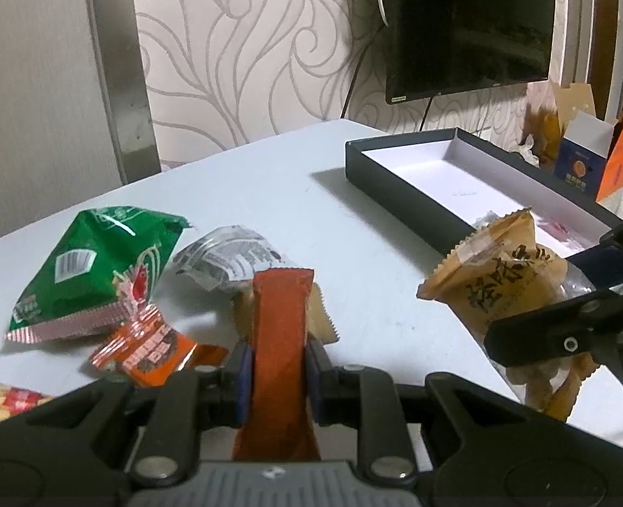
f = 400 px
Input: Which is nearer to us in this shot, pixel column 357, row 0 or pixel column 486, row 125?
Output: pixel column 357, row 0
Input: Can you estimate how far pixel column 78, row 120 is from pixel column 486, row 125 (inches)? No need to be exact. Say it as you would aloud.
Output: forty-five inches
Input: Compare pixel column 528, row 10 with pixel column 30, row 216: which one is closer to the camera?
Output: pixel column 30, row 216
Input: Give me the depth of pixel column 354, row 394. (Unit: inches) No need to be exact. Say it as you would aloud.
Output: four inches
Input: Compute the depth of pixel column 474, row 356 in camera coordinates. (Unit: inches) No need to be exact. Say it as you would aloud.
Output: nine inches
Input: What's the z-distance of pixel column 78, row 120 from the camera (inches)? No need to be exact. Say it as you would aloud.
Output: seventeen inches
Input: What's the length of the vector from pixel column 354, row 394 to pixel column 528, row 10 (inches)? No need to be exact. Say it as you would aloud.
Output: fifty inches
